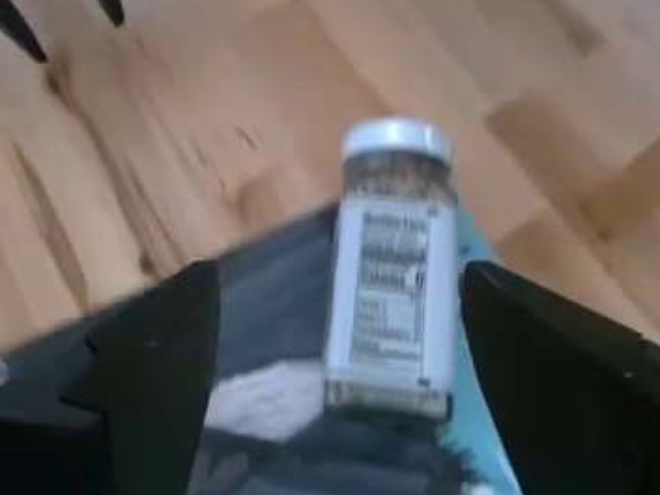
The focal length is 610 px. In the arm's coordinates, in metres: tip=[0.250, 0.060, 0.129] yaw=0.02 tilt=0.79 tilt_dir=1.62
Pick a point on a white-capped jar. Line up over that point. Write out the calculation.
White-capped jar: pixel (395, 296)
Where the gripper would land: (329, 369)
Gap right in the picture ≈ 0.022 m
Gap up in the picture ≈ 0.024 m
Picture right, in the arm's axes = (cos(yaw), sin(yaw)) = (cos(0.02), sin(0.02)) = (1.000, 0.020)
Picture up, in the arm's axes = (-sin(yaw), cos(yaw)) = (-0.020, 1.000)
Move = gap right * picture right + gap up * picture up = 0.022 * (1.000, 0.020) + 0.024 * (-0.020, 1.000) = (0.022, 0.024) m
Target = tip + move = (0.250, 0.060) + (0.022, 0.024) = (0.272, 0.084) m
Distance to move = sqrt(0.022^2 + 0.024^2) = 0.033 m
Lined up before the move (within 0.02 m)? 0.033 >= 0.02, so no
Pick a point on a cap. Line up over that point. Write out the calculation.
Cap: pixel (412, 135)
Where the gripper would land: (329, 369)
Gap right in the picture ≈ 0.033 m
Gap up in the picture ≈ 0.083 m
Picture right, in the arm's axes = (cos(yaw), sin(yaw)) = (cos(0.02), sin(0.02)) = (1.000, 0.020)
Picture up, in the arm's axes = (-sin(yaw), cos(yaw)) = (-0.020, 1.000)
Move = gap right * picture right + gap up * picture up = 0.033 * (1.000, 0.020) + 0.083 * (-0.020, 1.000) = (0.031, 0.084) m
Target = tip + move = (0.250, 0.060) + (0.031, 0.084) = (0.281, 0.144) m
Distance to move = sqrt(0.031^2 + 0.084^2) = 0.090 m
Lined up before the move (within 0.02 m)? 0.090 >= 0.02, so no
